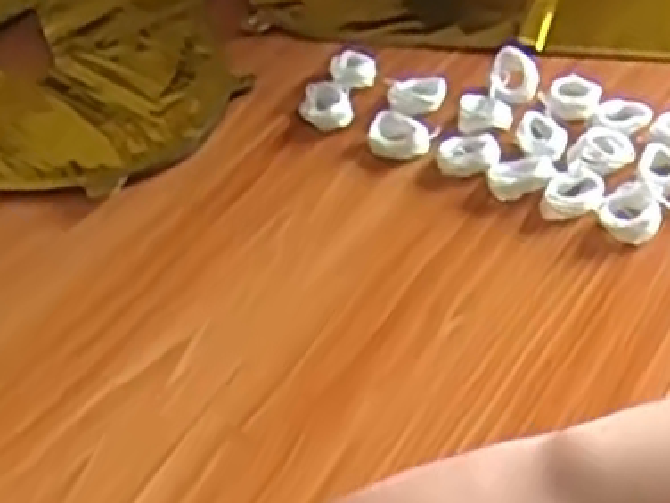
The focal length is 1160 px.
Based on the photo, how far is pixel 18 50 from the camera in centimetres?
69.5

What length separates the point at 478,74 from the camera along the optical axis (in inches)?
25.20

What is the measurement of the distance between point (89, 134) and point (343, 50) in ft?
0.476

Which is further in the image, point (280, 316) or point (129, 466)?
point (280, 316)

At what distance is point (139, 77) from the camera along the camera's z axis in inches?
26.24

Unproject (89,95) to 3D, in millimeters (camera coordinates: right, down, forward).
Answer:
(-136, -87, 657)

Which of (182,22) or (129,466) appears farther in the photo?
(182,22)

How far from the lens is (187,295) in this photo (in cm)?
53.9

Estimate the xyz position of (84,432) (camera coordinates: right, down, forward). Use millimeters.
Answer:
(-103, 74, 492)

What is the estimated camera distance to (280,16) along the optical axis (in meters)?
0.692

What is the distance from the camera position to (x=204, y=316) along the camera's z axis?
0.525 m

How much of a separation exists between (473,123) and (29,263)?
231 mm

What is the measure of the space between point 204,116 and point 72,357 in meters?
0.164

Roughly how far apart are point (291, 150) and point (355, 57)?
2.89 inches

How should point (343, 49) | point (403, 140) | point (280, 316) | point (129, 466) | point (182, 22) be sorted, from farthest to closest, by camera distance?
point (182, 22) > point (343, 49) > point (403, 140) > point (280, 316) > point (129, 466)

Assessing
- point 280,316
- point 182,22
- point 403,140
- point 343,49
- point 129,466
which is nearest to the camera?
point 129,466

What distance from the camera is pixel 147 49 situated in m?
0.687

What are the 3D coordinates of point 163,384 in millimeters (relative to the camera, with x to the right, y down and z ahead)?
(-73, 56, 504)

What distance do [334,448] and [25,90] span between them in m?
0.304

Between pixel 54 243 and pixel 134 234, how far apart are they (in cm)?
3.9

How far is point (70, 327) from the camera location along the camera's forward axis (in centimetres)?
54.2

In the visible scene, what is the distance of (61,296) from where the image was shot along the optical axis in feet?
1.828
